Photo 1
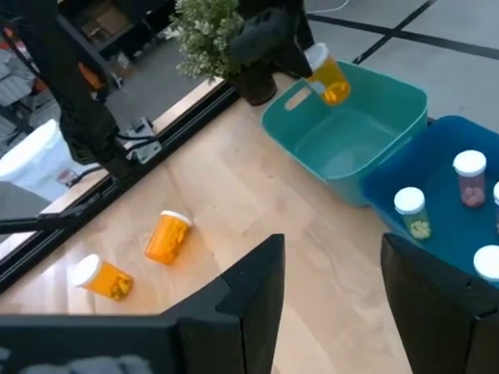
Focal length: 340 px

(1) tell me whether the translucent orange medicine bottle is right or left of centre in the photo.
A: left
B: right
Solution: B: right
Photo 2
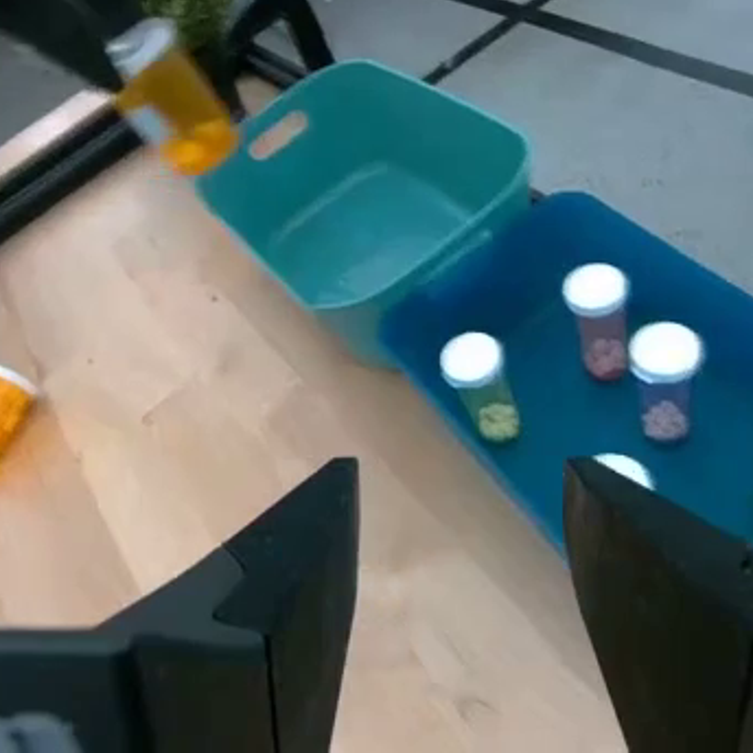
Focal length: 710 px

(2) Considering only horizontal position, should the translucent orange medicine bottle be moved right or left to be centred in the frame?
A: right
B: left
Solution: A: right
